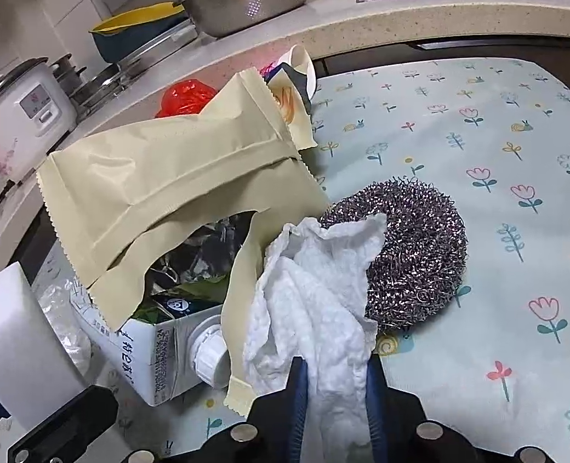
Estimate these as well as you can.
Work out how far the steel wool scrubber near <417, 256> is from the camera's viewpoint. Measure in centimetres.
12.5

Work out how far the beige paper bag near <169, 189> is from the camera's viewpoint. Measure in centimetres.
13.2

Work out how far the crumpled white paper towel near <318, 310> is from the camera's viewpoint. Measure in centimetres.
11.9

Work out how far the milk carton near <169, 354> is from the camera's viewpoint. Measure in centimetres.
13.0

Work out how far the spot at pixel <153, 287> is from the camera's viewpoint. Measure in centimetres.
13.8

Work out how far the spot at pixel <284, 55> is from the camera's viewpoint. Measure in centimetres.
33.8

